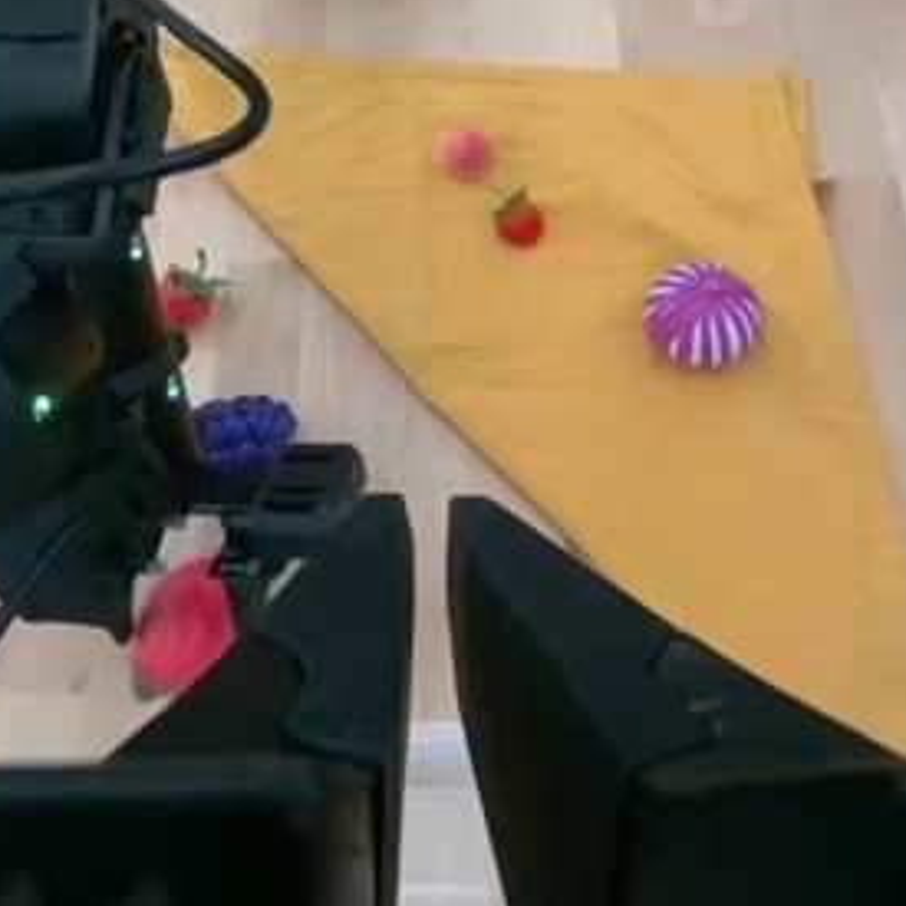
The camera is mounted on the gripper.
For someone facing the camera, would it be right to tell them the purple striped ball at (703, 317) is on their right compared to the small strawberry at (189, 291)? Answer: no
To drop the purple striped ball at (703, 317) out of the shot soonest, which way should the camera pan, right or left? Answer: left
